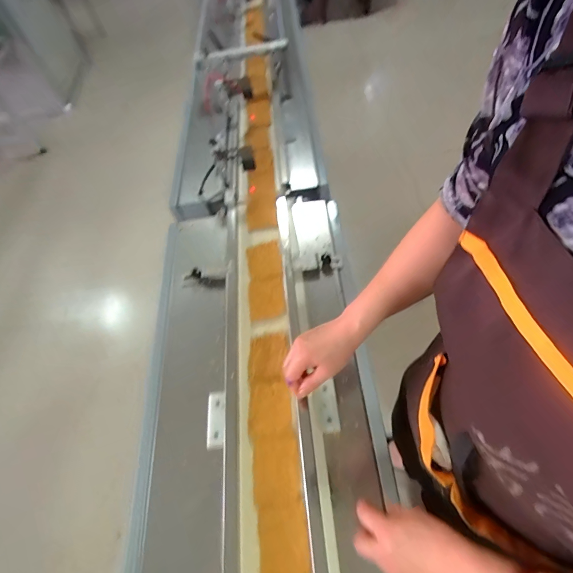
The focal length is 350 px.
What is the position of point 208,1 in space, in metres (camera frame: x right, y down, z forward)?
(-0.408, -1.489, 1.859)

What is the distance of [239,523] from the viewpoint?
0.471 m

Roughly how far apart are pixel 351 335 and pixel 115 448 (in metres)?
1.078

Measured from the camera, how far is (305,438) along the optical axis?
531 millimetres

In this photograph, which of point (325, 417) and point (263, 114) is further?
point (263, 114)

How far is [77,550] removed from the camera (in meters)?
1.078

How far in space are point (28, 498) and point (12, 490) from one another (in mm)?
53

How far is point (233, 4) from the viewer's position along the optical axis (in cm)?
144.2

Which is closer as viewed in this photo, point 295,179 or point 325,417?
point 325,417

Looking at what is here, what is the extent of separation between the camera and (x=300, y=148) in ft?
3.068

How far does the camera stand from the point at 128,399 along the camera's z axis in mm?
1197

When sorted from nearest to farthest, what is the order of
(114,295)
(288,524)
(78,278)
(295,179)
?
(288,524) < (295,179) < (78,278) < (114,295)

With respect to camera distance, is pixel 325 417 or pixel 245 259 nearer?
pixel 325 417

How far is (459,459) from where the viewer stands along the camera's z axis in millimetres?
354

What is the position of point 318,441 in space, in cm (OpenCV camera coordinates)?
(5.0, 24.1, 53.1)

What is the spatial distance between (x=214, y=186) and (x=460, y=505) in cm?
76.4

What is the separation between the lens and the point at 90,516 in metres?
1.112

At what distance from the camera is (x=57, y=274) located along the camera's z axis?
1.857 metres

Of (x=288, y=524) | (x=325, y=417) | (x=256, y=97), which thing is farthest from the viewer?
(x=256, y=97)

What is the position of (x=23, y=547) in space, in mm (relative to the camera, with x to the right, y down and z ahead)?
(-783, 777, 1016)

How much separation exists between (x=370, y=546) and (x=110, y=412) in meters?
1.040

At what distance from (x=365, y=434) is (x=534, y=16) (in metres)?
0.511

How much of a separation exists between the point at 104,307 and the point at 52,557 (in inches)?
52.12
